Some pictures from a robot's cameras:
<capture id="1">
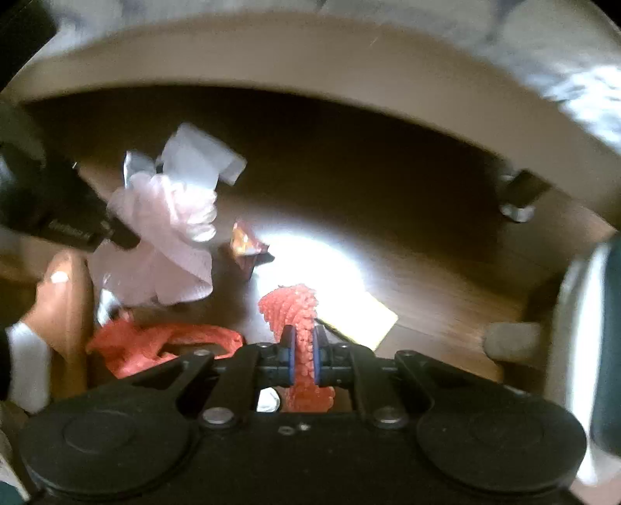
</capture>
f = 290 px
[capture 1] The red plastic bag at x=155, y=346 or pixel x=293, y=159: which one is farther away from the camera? pixel x=293, y=159
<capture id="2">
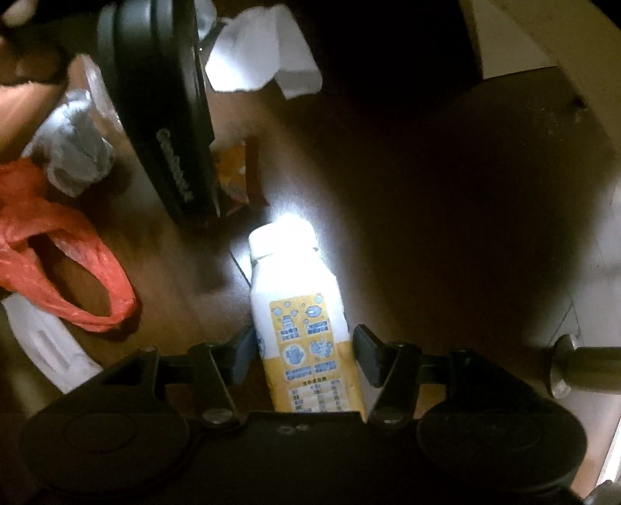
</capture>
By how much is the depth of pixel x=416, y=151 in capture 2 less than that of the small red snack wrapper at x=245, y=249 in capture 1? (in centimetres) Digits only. 8.0
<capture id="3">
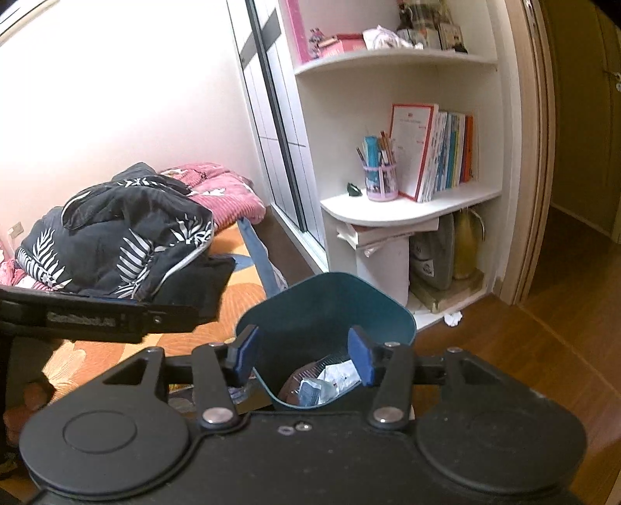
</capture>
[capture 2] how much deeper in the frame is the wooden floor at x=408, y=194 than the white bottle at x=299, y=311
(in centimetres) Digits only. 11.6
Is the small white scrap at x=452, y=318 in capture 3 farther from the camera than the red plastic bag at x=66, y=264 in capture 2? yes
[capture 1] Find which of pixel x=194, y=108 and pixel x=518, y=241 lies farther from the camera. pixel x=194, y=108
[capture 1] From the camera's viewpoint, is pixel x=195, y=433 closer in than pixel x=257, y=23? yes
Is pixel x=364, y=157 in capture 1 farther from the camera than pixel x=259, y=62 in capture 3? no
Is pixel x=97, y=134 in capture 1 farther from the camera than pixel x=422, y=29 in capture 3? no
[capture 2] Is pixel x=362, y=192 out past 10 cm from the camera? yes
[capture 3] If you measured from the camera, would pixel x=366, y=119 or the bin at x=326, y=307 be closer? bin at x=326, y=307
